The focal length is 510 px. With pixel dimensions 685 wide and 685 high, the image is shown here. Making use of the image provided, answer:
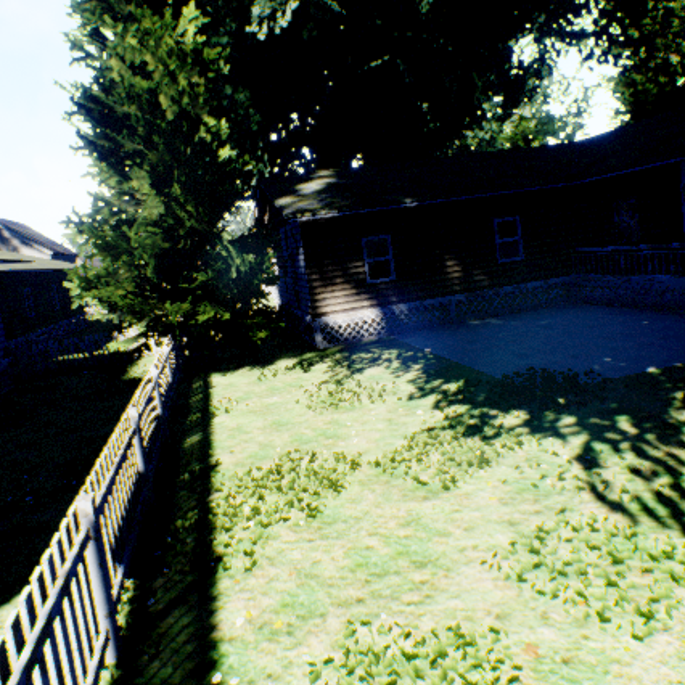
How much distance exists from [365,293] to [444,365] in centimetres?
536

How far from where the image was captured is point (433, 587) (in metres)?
5.22

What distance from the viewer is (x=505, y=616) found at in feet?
15.6

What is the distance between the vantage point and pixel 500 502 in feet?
21.7

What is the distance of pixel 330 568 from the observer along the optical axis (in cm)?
568

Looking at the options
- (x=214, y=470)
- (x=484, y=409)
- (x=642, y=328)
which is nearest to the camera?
(x=214, y=470)

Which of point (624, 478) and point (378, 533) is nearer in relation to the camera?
point (378, 533)

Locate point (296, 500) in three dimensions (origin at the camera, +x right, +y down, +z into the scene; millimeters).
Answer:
(-661, 2139, 7237)

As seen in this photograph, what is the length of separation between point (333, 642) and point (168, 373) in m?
9.39

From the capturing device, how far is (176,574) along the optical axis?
5.86 meters

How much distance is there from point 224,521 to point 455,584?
3122 millimetres

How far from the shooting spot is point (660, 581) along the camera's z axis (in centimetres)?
496

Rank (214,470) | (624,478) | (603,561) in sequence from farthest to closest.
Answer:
(214,470)
(624,478)
(603,561)

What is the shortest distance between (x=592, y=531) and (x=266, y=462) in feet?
15.9

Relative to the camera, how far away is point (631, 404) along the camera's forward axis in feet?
30.3

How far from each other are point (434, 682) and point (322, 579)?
165cm

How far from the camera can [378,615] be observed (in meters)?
4.93

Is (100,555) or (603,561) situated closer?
(100,555)

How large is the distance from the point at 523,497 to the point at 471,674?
2800 millimetres

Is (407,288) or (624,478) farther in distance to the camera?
(407,288)

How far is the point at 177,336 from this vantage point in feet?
47.8

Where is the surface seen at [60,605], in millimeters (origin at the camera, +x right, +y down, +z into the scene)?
(-1956, 1795, 3583)

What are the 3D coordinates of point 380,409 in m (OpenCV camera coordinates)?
(0.72, 1.30, 10.64)
